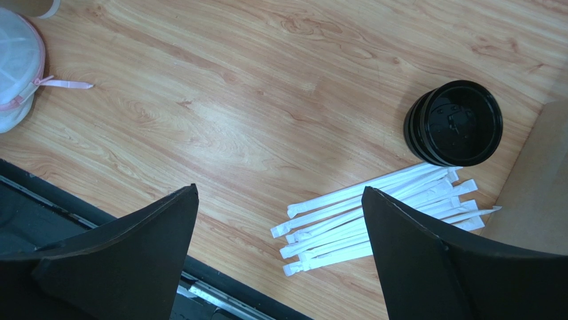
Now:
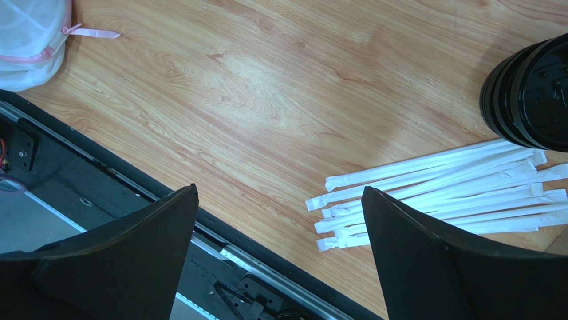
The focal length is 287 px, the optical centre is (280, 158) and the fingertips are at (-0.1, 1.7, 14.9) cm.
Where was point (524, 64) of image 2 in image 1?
[425, 104]
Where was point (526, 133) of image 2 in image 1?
[436, 155]
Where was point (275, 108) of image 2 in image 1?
[239, 146]
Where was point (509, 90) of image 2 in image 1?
[419, 123]
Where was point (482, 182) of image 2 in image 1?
[414, 199]
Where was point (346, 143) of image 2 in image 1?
[303, 174]
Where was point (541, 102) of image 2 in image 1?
[442, 131]
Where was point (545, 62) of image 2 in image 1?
[439, 102]
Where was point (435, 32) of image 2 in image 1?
[365, 82]
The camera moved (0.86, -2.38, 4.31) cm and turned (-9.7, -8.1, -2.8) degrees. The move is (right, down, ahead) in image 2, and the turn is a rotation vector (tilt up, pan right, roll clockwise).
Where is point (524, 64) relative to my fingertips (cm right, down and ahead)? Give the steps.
Same point in image 1: (425, 104)
Lens distortion: small
Without the rotation = (425, 104) rotated by (9.7, 8.1, 2.8) degrees = (493, 53)
Disparity in x = 493 − 524 = -31 px
Pixels from centre = 493 − 280 = 213 px
Depth = (focal length × move right − pixels from centre × move ahead) / disparity = (287 × 0.86 − 213 × 4.31) / (-31) = (246.82 − 918.03) / (-31) = -671.21 / (-31) = 21.7 cm
Right of the camera ≈ 18.7 cm
Down from the camera ≈ -7.2 cm
From the fingertips = (right, down, depth) − fingertips = (18.7, -7.2, 21.7) − (-0.1, 1.7, 14.9) = (18.8, -8.9, 6.8) cm
Between the fingers? no
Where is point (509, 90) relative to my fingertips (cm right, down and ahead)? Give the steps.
Same point in image 1: (419, 123)
Lens distortion: small, but there's too little parallax to triangulate reliably
Estimated depth ≈ 23.1 cm
Right of the camera ≈ 18.7 cm
Down from the camera ≈ -5.6 cm
From the fingertips = (right, down, depth) − fingertips = (18.7, -5.6, 23.1) − (-0.1, 1.7, 14.9) = (18.8, -7.3, 8.2) cm
Between the fingers? no
